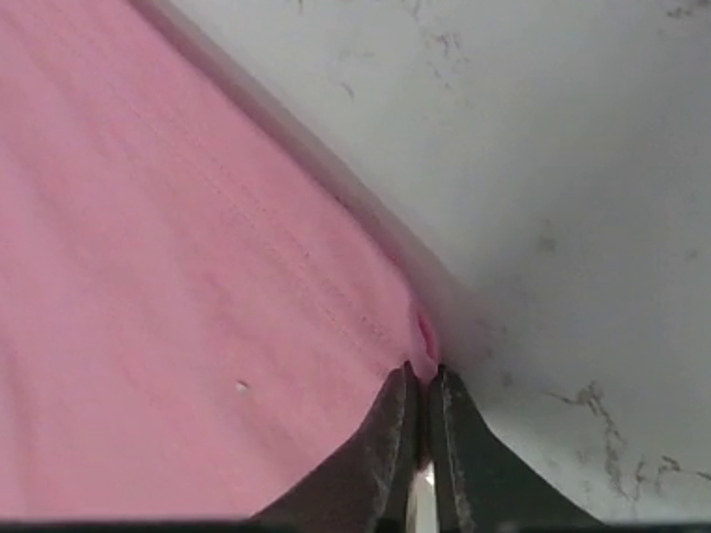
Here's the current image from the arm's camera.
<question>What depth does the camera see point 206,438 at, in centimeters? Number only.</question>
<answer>19.5</answer>
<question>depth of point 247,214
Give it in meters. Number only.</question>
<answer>0.167</answer>
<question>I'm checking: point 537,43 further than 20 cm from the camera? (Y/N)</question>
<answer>N</answer>
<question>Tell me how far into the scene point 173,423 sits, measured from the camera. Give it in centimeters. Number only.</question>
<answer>20.2</answer>
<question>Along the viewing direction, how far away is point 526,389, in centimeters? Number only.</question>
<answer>14.0</answer>
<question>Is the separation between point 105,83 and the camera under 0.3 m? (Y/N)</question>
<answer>Y</answer>
